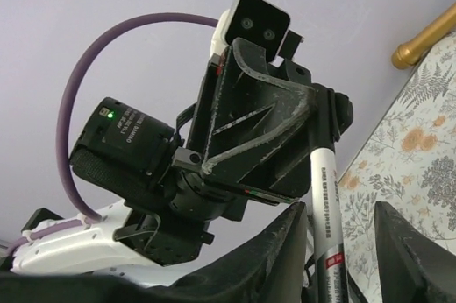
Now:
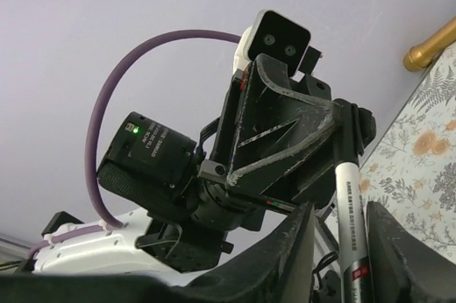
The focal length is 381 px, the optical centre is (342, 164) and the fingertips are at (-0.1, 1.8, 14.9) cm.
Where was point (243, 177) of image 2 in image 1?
[218, 165]
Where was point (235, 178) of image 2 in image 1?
[210, 166]
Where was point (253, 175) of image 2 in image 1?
[229, 163]
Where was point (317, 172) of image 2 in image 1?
[294, 160]
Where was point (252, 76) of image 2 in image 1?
[229, 61]
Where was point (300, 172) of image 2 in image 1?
[277, 159]
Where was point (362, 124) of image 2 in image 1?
[338, 109]
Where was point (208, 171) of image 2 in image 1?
[182, 159]
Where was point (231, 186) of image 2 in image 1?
[206, 174]
